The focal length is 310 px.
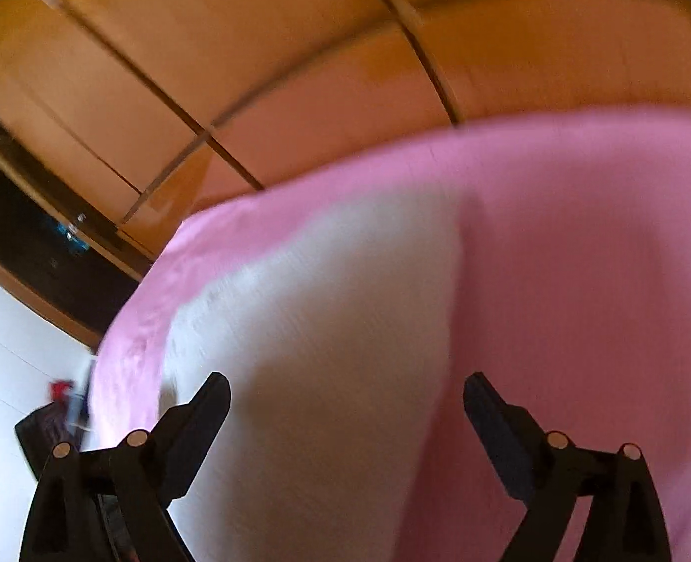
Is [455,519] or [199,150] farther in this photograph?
[199,150]

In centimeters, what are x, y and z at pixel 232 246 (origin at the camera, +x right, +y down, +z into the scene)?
(-15.9, -4.9, 40.9)

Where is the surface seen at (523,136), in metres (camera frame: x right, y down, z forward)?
(0.173, -0.143, 0.236)

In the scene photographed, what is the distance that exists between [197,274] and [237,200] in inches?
6.34

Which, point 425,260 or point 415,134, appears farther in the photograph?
point 415,134

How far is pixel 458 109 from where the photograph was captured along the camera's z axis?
31.8cm

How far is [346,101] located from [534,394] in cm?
39.2

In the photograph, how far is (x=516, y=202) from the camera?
199mm

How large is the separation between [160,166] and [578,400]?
28.81 inches

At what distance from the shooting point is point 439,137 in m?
0.306

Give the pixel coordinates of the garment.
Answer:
[335, 359]

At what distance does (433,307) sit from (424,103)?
282mm

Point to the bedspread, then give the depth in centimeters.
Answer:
(592,259), 14.1 centimeters

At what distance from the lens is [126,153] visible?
0.517 meters

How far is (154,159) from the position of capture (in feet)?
1.711

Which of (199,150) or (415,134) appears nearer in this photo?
(415,134)

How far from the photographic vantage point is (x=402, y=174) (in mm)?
296

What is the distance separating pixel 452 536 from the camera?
0.104 metres

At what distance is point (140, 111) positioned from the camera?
41.5cm
